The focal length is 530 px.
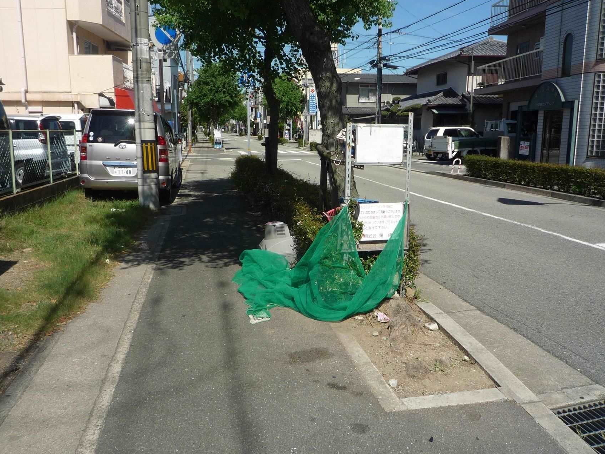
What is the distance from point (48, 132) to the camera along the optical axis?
11.6 metres

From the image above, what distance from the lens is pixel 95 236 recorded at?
8290 mm

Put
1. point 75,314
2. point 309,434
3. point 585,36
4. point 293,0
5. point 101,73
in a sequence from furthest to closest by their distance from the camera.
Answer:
1. point 101,73
2. point 585,36
3. point 293,0
4. point 75,314
5. point 309,434

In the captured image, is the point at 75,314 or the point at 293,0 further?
the point at 293,0

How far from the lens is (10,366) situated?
4.33 metres

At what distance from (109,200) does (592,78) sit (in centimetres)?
1608

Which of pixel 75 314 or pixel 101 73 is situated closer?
pixel 75 314

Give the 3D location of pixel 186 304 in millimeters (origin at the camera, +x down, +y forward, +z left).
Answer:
(852, 5834, 1273)

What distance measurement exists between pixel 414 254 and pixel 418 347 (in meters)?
1.31

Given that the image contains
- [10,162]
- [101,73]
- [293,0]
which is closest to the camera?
[293,0]

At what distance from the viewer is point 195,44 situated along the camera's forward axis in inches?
575

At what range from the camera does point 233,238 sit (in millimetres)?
9078

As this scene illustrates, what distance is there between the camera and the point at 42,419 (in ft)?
11.8

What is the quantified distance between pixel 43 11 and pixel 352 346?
80.1ft

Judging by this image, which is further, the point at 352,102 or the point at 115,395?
the point at 352,102

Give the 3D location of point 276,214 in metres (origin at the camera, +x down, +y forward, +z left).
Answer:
(-0.22, 9.55, 0.47)

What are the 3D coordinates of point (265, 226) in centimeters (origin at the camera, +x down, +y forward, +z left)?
(0, 899, 63)

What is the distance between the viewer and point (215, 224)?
34.0ft

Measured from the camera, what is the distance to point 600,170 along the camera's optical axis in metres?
14.1

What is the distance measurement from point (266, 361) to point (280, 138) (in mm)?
58168

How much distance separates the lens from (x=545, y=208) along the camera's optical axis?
510 inches

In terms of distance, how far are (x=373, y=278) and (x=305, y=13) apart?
138 inches

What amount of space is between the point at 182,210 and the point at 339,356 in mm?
8278
